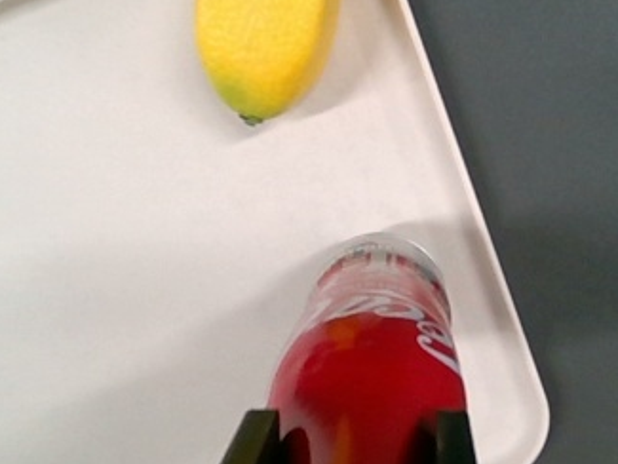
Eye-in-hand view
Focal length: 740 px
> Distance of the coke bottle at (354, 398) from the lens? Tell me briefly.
About 0.153 m.
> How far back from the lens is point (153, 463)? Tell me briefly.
Approximately 0.337 m.
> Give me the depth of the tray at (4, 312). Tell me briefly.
Its depth is about 0.327 m.
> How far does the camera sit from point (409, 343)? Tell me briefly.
Looks like 0.173 m.
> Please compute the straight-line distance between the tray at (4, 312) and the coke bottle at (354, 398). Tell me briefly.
That's roughly 0.221 m.
